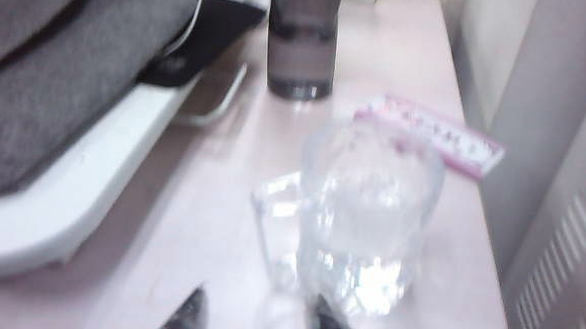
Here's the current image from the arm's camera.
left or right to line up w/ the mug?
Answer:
To grasp the mug, the jaws have to slide right.
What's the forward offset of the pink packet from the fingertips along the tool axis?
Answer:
Looking down the gripper's axis, the fingertips are behind the pink packet by 12.0 in.
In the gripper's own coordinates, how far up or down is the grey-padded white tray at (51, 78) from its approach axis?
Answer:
The up/down move of the end effector in its own frame that lines it up with the grey-padded white tray at (51, 78) is 2.5 in down.
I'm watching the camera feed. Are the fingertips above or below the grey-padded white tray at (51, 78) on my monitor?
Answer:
The fingertips appear below the grey-padded white tray at (51, 78) in the picture.
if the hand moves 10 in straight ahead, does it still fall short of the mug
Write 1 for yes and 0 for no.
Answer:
0
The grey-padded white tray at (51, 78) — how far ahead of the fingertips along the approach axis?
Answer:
Moving straight along its axis, the tool tip reaches the level of the grey-padded white tray after 10.1 in.
